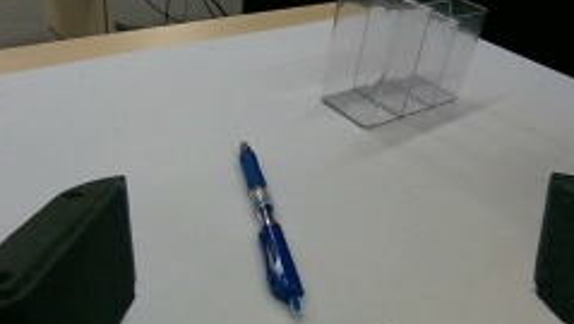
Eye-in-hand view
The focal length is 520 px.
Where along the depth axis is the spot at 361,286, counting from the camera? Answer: ~27.8 cm
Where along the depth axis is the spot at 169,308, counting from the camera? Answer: ~25.1 cm
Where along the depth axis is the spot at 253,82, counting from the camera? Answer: ~46.7 cm
